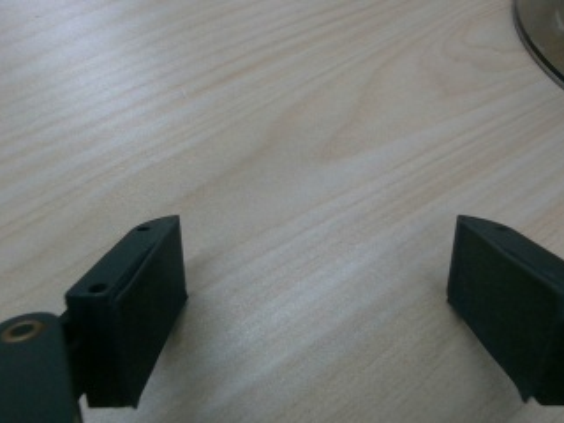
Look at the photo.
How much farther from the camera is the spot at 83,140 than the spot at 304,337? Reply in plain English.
About 32 mm further away.
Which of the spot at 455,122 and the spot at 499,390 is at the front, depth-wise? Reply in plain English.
The spot at 499,390 is in front.
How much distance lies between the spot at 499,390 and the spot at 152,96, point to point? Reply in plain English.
Just about 142 mm.
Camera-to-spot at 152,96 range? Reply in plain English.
It's 142 mm away.
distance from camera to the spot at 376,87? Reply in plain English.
That's 145 mm.
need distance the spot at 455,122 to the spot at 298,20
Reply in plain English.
About 80 mm.
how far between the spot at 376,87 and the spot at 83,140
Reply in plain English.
About 107 mm, straight-line.
